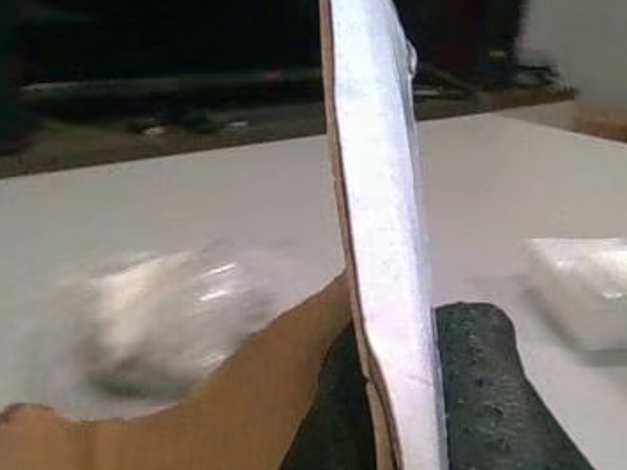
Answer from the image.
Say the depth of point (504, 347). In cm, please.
approximately 7.5 cm
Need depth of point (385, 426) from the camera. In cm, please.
approximately 6.2 cm
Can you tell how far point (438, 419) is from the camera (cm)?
approximately 6.4 cm
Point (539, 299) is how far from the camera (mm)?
approximately 469 mm
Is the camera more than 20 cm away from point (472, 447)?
no
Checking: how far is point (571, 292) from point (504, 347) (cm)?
approximately 39.0 cm
